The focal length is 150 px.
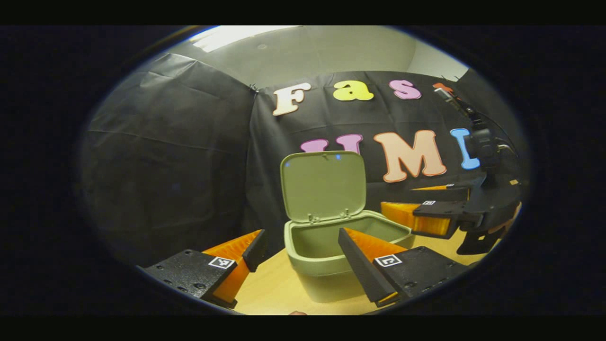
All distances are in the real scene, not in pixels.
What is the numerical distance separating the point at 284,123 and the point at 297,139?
14.9 cm

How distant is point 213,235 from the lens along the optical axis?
1.705 ft

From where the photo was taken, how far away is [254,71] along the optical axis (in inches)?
39.94

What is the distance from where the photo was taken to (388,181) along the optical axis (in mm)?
619

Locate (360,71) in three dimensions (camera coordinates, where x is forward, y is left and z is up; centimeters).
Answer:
(70.6, -37.6, 75.1)

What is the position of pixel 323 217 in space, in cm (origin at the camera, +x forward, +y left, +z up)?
(32.0, -4.5, -11.6)

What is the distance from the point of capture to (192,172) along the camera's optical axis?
480 mm

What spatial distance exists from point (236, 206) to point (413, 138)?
3.168ft

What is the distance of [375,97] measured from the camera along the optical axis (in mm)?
665

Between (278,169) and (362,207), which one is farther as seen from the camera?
(278,169)

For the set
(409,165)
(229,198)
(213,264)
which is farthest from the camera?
(229,198)

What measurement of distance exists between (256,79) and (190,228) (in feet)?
4.390

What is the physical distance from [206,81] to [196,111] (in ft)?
0.853

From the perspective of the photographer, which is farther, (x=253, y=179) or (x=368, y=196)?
(x=253, y=179)

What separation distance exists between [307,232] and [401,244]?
0.660ft

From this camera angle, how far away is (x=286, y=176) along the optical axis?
30.5 centimetres

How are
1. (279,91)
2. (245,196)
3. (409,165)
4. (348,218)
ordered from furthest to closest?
1. (279,91)
2. (245,196)
3. (409,165)
4. (348,218)

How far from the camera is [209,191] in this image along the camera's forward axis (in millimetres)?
550

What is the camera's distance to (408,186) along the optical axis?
579mm

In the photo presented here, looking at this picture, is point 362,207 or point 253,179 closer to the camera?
point 362,207

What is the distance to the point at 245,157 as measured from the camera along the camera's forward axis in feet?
2.673

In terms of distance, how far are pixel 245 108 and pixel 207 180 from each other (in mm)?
597

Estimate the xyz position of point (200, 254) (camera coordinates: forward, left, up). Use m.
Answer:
(0.068, 0.070, -0.064)
